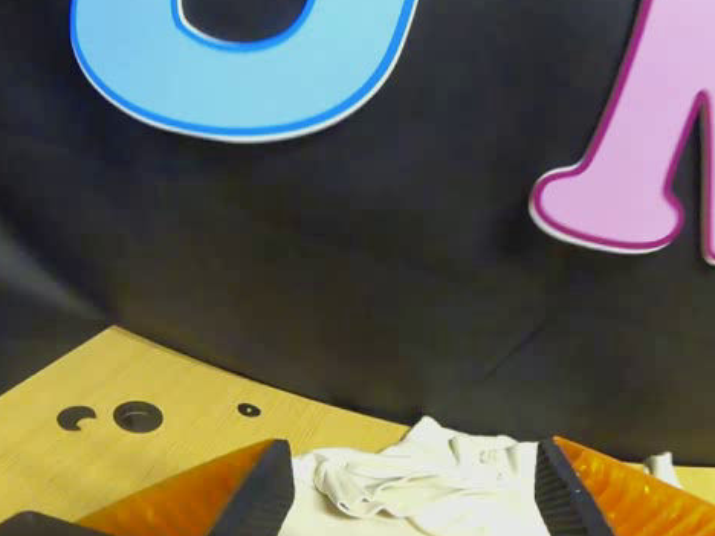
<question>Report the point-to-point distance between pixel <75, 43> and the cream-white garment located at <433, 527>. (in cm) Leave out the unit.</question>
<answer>57.5</answer>
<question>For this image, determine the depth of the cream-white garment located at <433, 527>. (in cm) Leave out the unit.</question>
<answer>39.1</answer>
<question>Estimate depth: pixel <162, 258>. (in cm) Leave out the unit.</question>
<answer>43.9</answer>
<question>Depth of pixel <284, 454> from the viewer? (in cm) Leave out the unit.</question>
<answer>14.1</answer>
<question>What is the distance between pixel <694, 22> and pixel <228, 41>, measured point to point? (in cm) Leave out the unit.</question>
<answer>32.0</answer>
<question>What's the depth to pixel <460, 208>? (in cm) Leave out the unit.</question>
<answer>33.6</answer>
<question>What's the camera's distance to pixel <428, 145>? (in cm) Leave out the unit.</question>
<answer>31.6</answer>
